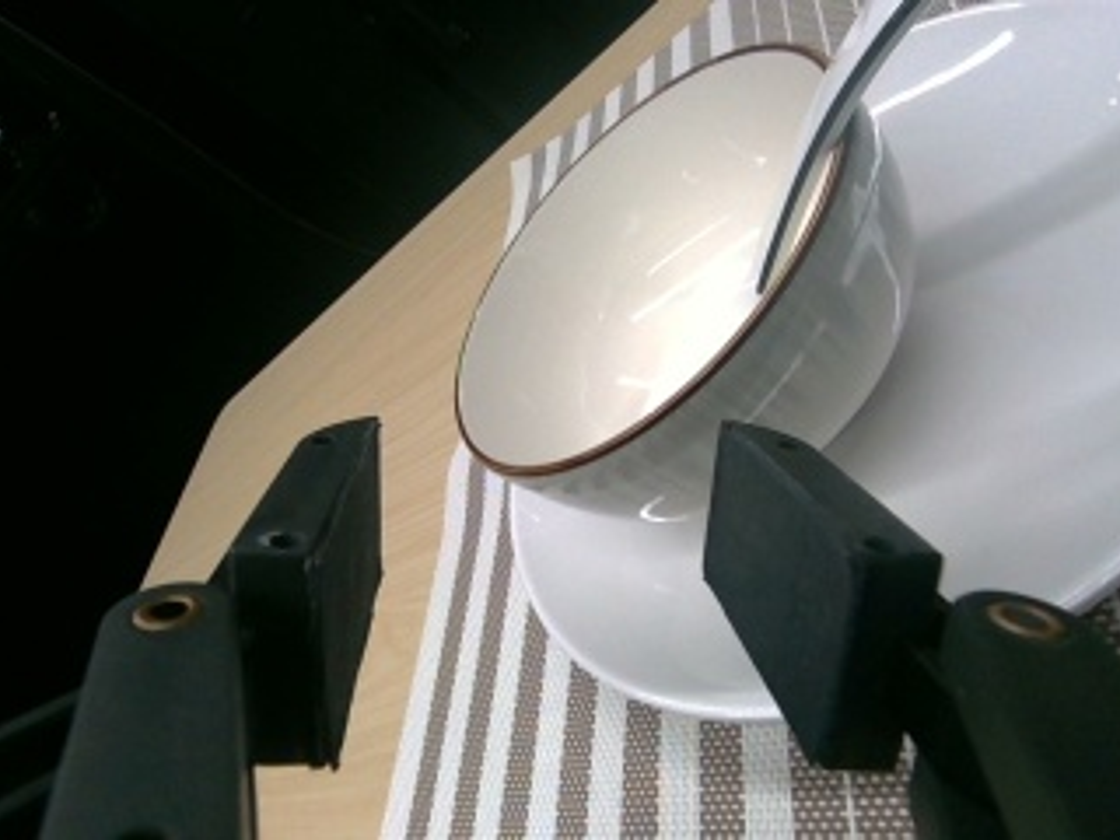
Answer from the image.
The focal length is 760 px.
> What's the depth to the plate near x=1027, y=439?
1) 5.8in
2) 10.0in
1
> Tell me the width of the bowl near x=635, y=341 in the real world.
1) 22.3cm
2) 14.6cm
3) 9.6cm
3
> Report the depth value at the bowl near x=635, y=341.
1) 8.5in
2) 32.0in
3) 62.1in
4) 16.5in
1
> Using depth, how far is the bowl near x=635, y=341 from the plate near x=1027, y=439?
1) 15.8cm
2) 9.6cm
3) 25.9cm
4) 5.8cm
2
